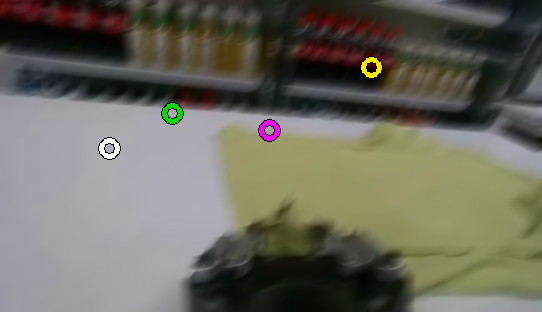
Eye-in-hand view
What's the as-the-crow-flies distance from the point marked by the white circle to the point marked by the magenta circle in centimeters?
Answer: 23.8 centimeters
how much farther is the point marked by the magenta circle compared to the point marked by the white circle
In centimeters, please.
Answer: 12.8 centimeters
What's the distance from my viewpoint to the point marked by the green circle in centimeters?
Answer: 46.8 centimeters
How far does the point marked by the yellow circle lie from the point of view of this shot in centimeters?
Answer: 111.7 centimeters
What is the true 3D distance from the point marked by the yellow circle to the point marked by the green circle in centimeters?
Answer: 90.9 centimeters
